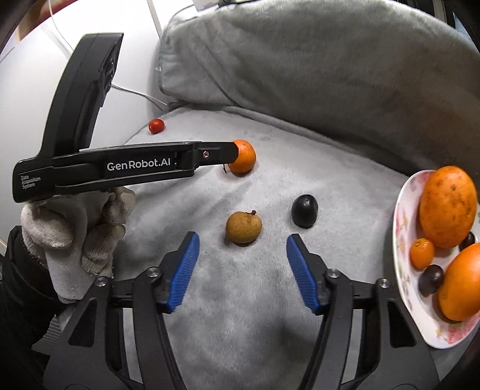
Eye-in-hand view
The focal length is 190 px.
From the viewpoint of this photo, the brown round fruit is fourteen centimetres away.
A grasp on the brown round fruit requires a jaw opening of about three centimetres.
The distance from the brown round fruit near (244, 226) to the dark plum near (304, 214) is five centimetres.
